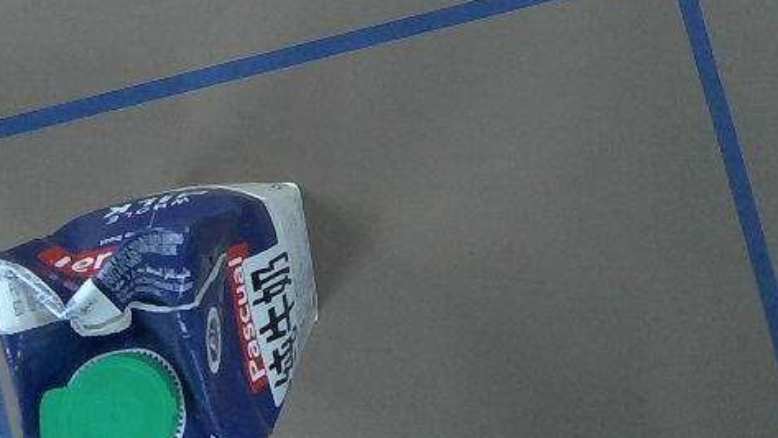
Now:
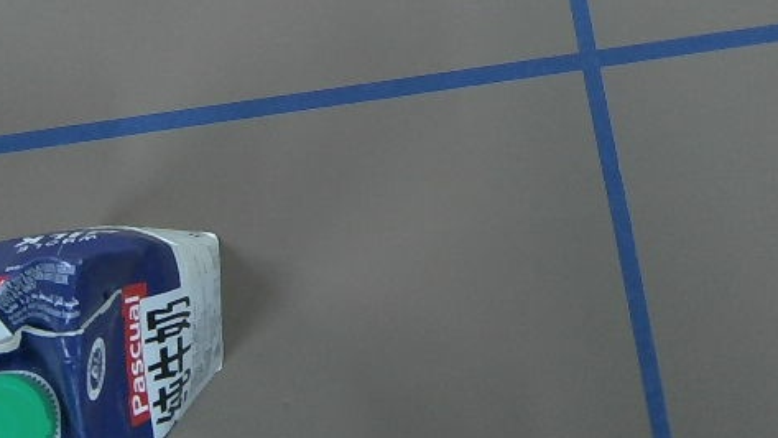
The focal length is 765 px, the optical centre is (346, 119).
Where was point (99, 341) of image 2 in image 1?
[213, 311]
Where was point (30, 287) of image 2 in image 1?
[135, 261]
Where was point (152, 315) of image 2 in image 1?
[256, 275]
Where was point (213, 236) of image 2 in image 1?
[293, 185]
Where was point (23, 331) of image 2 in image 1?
[133, 308]
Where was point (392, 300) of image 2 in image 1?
[486, 235]
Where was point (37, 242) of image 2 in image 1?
[126, 211]
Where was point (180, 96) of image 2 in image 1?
[242, 43]
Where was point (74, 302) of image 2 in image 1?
[186, 273]
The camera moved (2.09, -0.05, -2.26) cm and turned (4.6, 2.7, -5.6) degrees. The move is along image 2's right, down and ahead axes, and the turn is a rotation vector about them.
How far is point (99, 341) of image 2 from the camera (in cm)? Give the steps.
Same point in image 1: (213, 311)
Lens distortion: small
Without the rotation = (213, 311) rotated by (-4.6, -2.7, 5.6) degrees = (150, 364)
Parallax in x = 150 - 99 = 51 px
Pixels from centre = 150 - 346 = -196 px
Depth = (focal length · move right - pixels from centre · move ahead) / parallax = (765 · 2.09 - (-196) · (-2.26)) / 51 = (1598.85 - 442.96) / 51 = 1155.89 / 51 = 22.7 cm
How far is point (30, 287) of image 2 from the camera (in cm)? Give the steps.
Same point in image 1: (135, 261)
Lens distortion: small
Without the rotation = (135, 261) rotated by (-4.6, -2.7, 5.6) degrees = (75, 304)
Parallax in x = 75 - 30 = 45 px
Pixels from centre = 75 - 346 = -271 px
Depth = (focal length · move right - pixels from centre · move ahead) / parallax = (765 · 2.09 - (-271) · (-2.26)) / 45 = (1598.85 - 612.46) / 45 = 986.39 / 45 = 21.9 cm
